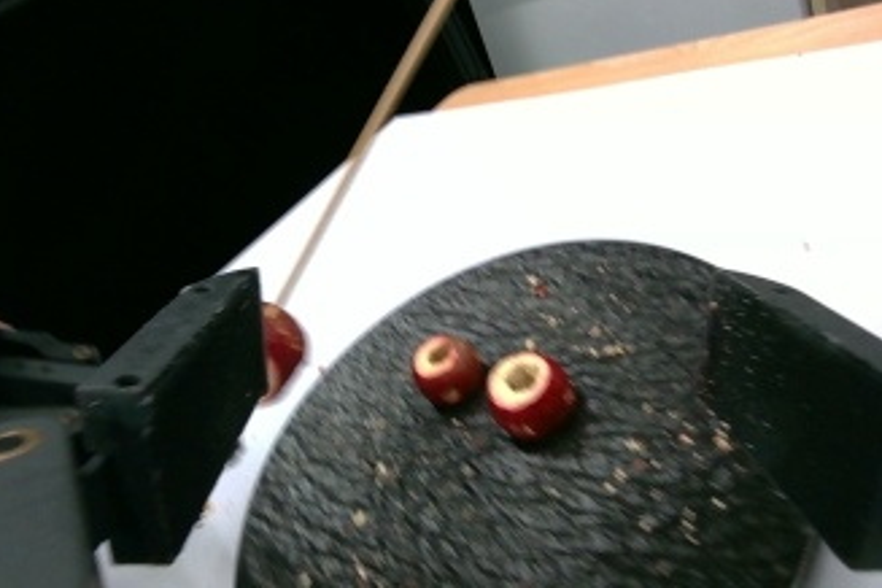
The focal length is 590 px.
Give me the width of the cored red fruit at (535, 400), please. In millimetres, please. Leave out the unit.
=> 32
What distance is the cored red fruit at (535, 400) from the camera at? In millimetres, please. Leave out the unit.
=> 202
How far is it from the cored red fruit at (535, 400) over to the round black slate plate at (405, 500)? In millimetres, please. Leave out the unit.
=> 64
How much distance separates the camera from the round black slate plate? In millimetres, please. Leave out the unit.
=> 219
